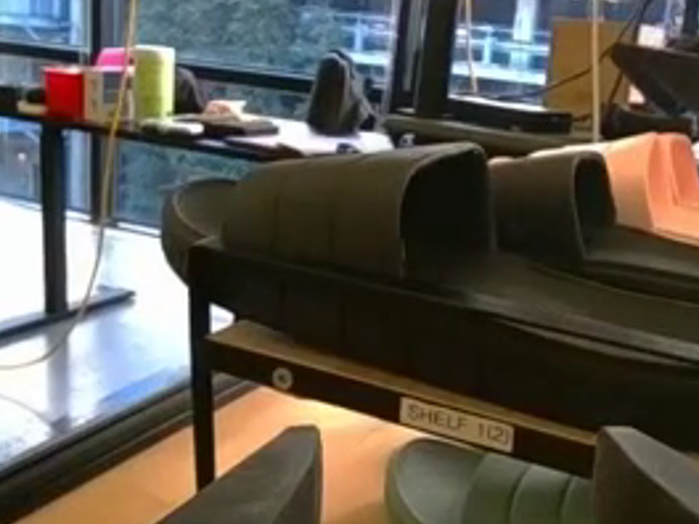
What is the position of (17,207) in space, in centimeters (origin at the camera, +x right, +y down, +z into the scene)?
(-174.5, -27.9, 461.9)

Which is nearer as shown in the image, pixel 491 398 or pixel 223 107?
pixel 491 398

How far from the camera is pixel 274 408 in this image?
58.2 centimetres

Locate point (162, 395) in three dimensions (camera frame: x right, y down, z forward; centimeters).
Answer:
(-11.6, 8.4, 53.5)

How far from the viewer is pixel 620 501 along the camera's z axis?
93 mm

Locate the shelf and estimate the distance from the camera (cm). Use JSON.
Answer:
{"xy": [326, 379], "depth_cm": 27.3}

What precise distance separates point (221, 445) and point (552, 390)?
318 millimetres

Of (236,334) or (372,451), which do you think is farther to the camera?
(372,451)

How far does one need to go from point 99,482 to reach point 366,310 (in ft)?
0.868

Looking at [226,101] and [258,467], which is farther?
[226,101]

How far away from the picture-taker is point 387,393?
0.867 feet

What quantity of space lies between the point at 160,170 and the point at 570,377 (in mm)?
3678

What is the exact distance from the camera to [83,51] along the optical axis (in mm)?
4210

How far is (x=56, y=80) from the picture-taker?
2.539 m

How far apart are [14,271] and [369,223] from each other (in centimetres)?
358.8

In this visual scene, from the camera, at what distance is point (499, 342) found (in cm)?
25.0

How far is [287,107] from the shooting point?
3.693 metres

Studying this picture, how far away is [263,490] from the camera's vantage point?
8.3 centimetres
